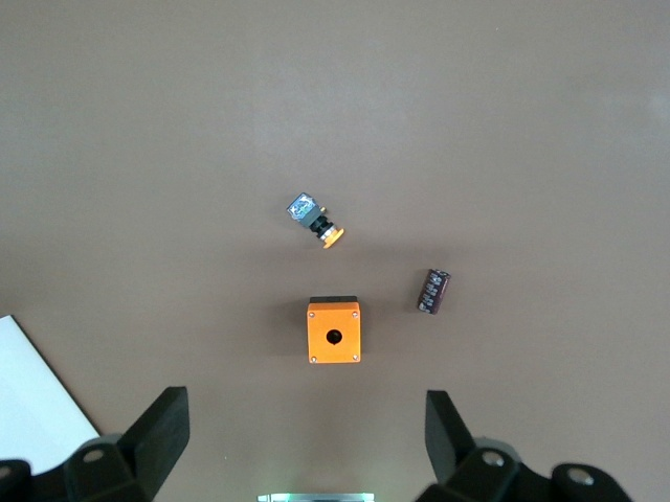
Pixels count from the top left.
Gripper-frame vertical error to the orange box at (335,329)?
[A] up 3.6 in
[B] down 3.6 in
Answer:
B
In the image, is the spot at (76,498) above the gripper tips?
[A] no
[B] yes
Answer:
A
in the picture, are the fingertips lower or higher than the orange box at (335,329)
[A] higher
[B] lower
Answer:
B
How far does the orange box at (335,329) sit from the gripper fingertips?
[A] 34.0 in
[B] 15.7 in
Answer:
B
